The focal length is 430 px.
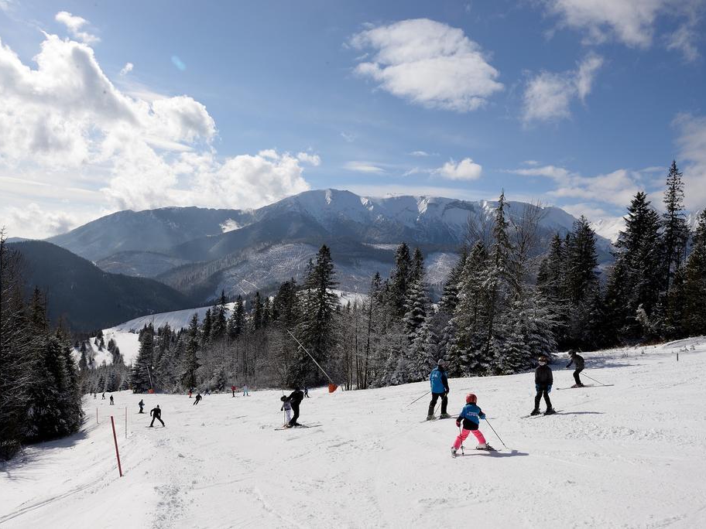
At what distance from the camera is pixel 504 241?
2980 centimetres

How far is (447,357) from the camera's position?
33235 millimetres

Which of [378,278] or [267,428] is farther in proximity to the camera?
[378,278]

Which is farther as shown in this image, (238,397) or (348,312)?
(348,312)

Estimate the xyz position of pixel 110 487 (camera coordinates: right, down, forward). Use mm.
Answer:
(-6320, 5827, 11479)

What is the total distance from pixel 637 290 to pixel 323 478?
4184cm

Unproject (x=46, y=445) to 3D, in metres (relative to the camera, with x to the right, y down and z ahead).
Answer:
(-21.48, 12.71, 31.08)

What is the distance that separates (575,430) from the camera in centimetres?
1099

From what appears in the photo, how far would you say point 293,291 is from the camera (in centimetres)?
7074

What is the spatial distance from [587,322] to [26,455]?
45692 mm

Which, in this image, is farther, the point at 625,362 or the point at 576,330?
the point at 576,330

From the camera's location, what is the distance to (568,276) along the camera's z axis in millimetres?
45884

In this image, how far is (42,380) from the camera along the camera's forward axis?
3319 centimetres

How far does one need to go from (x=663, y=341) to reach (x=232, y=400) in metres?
36.5

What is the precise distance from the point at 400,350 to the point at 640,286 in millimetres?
24126

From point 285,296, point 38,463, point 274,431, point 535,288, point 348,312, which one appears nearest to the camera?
point 274,431

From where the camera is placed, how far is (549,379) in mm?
12680

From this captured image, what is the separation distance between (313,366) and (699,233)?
43219 millimetres

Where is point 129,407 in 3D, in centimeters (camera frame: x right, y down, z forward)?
(-2512, 1619, 4951)

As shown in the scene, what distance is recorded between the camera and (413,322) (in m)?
38.6

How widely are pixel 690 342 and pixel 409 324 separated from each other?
20.4 metres

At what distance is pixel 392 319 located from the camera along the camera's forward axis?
4554 cm

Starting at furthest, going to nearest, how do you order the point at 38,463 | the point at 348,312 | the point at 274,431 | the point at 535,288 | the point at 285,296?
the point at 285,296 > the point at 348,312 > the point at 535,288 > the point at 38,463 > the point at 274,431
